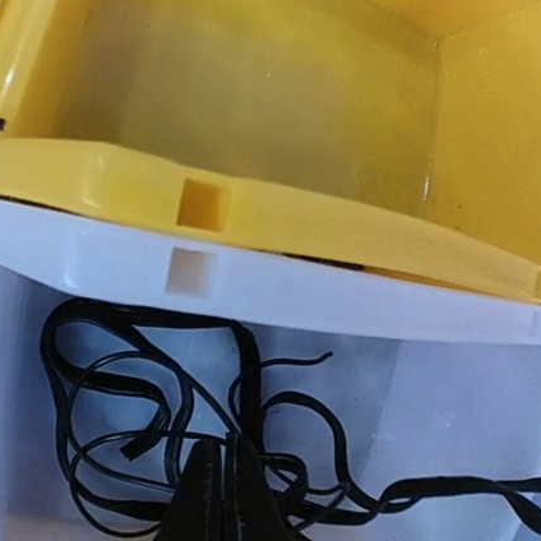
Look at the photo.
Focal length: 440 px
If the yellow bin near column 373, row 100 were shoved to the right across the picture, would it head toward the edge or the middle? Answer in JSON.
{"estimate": "the edge"}
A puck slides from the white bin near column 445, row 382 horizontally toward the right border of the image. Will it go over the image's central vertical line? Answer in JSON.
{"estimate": "no"}
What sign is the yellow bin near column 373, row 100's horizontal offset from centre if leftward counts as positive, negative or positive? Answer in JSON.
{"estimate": "negative"}
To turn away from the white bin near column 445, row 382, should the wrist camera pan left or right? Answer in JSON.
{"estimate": "left"}
